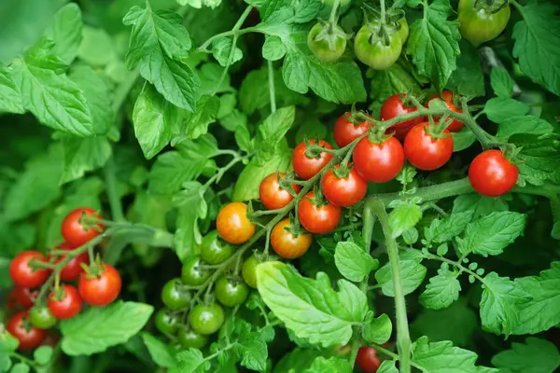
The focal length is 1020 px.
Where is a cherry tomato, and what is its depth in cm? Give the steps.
Pixel: (492, 173)
Edge pixels: (469, 166), (516, 181)
Apparent span = √((516 - 469)² + (181 - 166)²) = 49 px
True span ≈ 2.8 cm
Distance = focal length · true span / apparent span = 1020 · 2.8 / 49 = 58.3 cm
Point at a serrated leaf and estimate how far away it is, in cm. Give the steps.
Pixel: (312, 303)
Edge pixels: (257, 278), (360, 322)
Apparent span = √((360 - 257)² + (322 - 278)²) = 112 px
True span ≈ 6.0 cm
Distance = focal length · true span / apparent span = 1020 · 6.0 / 112 = 54.6 cm
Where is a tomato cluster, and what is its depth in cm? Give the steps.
Pixel: (63, 294)
Edge pixels: (16, 337), (102, 225)
Apparent span = √((102 - 16)² + (337 - 225)²) = 141 px
True span ≈ 9.8 cm
Distance = focal length · true span / apparent span = 1020 · 9.8 / 141 = 70.9 cm
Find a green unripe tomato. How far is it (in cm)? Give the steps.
Pixel: (377, 47)
Edge pixels: (356, 35), (398, 58)
Apparent span = √((398 - 356)² + (58 - 35)²) = 48 px
True span ≈ 2.7 cm
Distance = focal length · true span / apparent span = 1020 · 2.7 / 48 = 57.4 cm
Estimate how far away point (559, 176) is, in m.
0.587
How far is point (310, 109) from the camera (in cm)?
69.5
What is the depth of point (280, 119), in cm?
63.7
